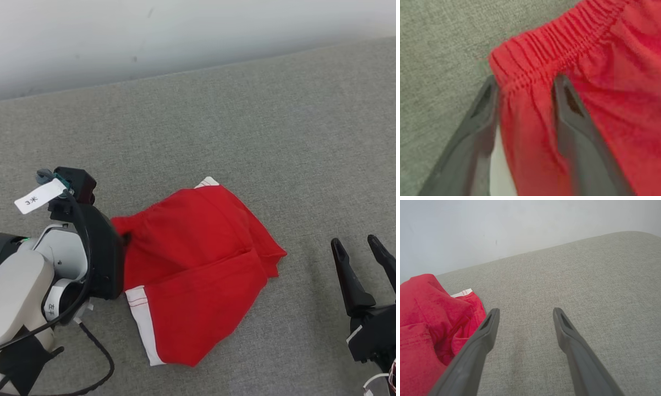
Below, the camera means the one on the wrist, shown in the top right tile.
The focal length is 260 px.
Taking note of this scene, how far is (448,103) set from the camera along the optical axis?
0.335ft

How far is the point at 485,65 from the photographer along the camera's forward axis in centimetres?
10.6

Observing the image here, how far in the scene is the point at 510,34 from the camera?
110 millimetres

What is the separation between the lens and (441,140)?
0.101m

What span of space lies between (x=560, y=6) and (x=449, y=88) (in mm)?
63

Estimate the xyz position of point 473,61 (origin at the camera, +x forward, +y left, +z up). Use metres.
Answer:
(0.105, 0.024, 0.015)

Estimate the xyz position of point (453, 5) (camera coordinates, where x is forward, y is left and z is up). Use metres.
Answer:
(0.105, 0.033, 0.040)

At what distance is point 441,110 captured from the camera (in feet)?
0.333

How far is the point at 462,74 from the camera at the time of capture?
4.09 inches

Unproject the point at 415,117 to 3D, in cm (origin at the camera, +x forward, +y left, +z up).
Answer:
(9.9, 4.4, -0.8)

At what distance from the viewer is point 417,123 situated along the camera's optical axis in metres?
0.099

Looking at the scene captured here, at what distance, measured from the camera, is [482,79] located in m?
0.106

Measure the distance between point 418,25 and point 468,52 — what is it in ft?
0.076

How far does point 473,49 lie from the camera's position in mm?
106
